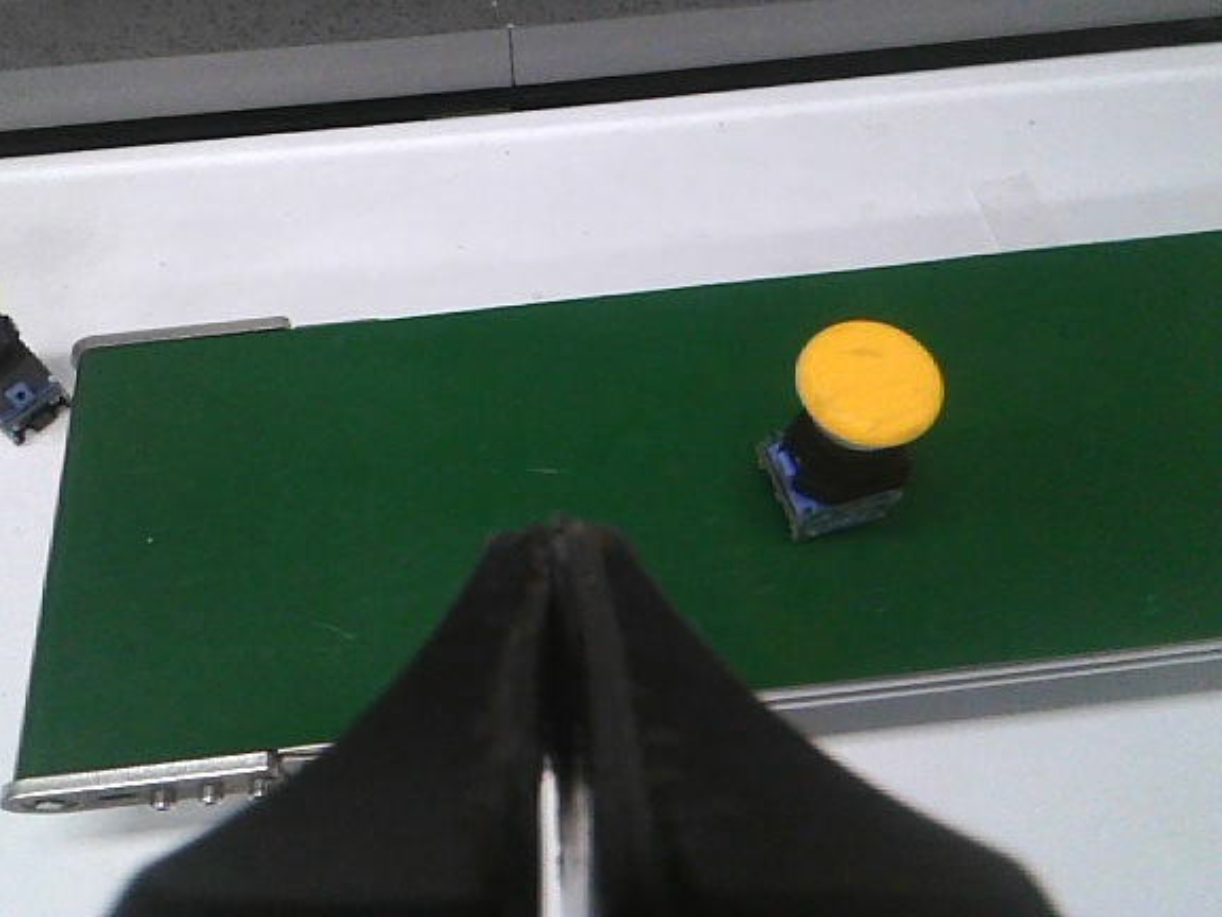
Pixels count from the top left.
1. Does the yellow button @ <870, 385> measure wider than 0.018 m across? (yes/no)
Yes
